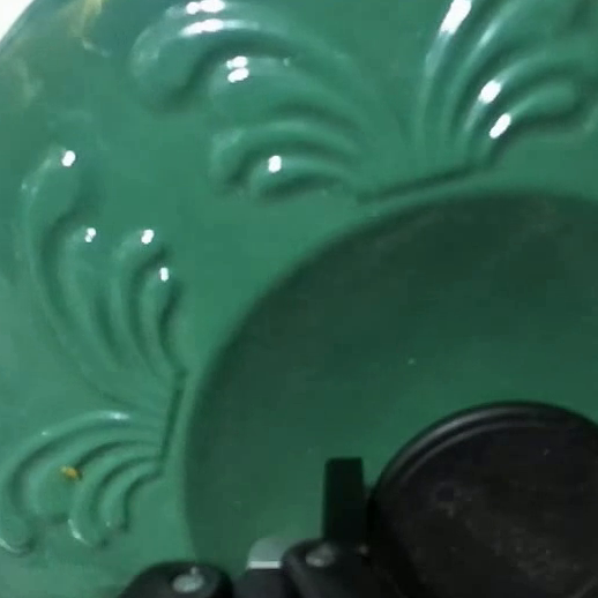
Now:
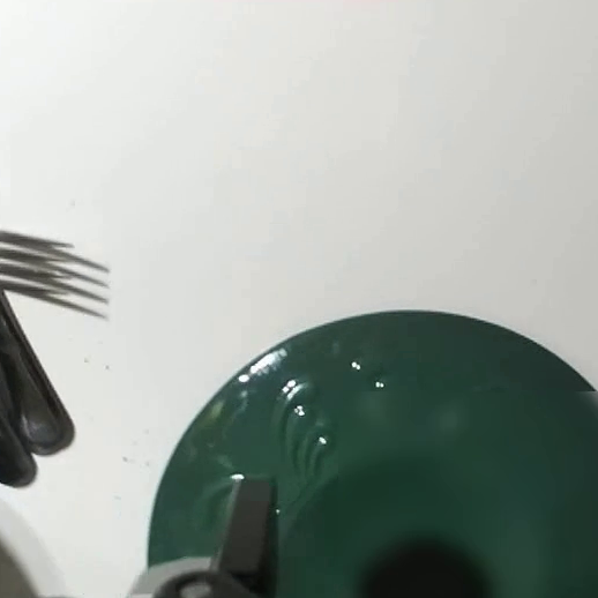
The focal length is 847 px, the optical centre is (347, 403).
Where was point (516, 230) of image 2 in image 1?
hidden
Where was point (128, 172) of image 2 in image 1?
hidden
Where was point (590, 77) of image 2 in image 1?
out of view
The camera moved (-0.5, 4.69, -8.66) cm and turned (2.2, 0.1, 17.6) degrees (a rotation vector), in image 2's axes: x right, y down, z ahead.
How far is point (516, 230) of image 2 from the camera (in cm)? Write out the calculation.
In image 1: hidden, so can't triangulate
Depth ≈ 36.9 cm
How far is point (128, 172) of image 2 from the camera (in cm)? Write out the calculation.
In image 1: hidden, so can't triangulate
Depth ≈ 35.0 cm
